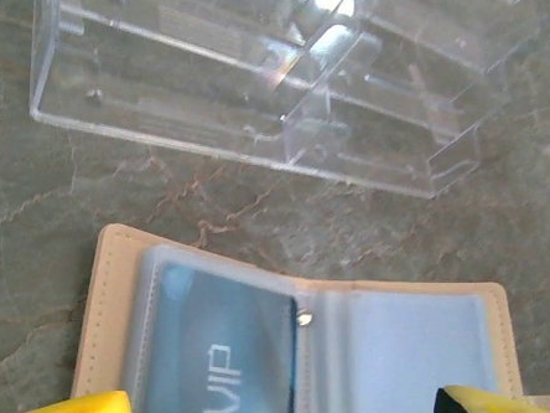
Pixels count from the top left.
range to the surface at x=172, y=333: 14 centimeters
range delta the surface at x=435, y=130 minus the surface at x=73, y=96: 12 centimeters
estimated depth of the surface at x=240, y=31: 19 centimeters
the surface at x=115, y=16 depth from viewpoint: 16 centimeters
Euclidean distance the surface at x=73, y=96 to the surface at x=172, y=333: 8 centimeters
